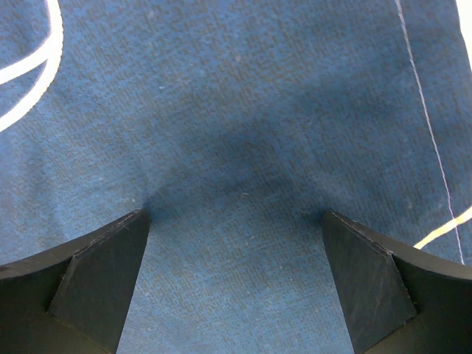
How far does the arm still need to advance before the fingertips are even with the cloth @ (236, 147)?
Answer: Approximately 0.7 inches.
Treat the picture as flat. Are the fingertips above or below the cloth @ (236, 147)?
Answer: Below.
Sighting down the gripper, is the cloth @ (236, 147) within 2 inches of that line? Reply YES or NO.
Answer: YES
